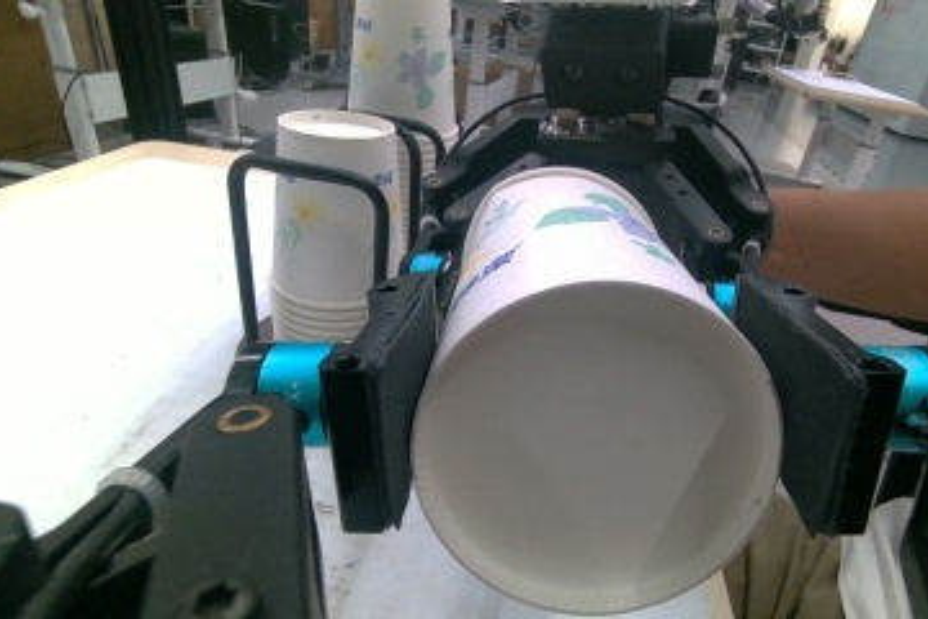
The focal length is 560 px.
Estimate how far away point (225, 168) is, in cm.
56.8
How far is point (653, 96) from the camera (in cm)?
19.3
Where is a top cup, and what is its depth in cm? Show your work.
Position in the image: (403, 47)
Endpoints: (351, 67), (452, 67)
Size in the image = 452 - 351 = 101 px
True size: about 5.8 cm
Distance from the camera = focal length * true size / size in the image = 560 * 5.8 / 101 = 32.2 cm
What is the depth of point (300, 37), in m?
3.533
